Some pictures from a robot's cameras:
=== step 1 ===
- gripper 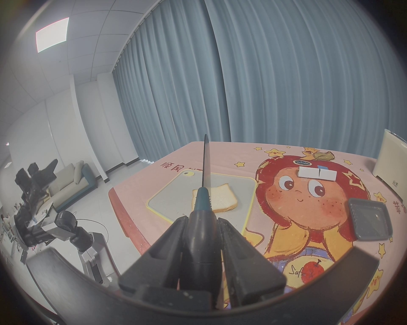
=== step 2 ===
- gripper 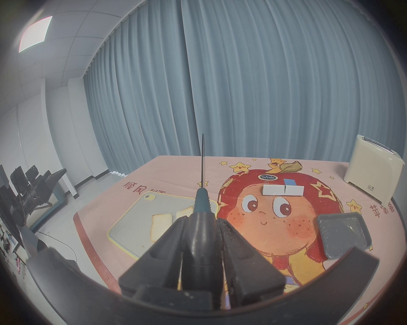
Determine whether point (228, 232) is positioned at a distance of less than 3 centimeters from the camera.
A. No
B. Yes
A.

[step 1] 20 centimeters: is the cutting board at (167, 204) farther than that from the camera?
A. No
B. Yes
B.

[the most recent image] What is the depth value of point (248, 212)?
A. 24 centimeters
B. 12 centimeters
A.

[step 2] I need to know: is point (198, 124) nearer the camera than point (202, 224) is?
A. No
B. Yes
A.

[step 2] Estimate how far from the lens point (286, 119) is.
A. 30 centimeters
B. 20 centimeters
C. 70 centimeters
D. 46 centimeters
C.

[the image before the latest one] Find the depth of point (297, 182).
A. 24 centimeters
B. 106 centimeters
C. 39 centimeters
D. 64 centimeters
A.

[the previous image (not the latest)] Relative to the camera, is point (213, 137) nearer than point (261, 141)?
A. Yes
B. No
B.

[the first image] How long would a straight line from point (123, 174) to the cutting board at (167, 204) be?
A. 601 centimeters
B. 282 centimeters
B.

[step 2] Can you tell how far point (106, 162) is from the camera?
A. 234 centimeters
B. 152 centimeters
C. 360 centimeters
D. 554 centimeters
A.

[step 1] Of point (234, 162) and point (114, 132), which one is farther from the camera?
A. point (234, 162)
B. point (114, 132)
B.

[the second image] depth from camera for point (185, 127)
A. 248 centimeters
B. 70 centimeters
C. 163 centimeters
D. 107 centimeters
D.

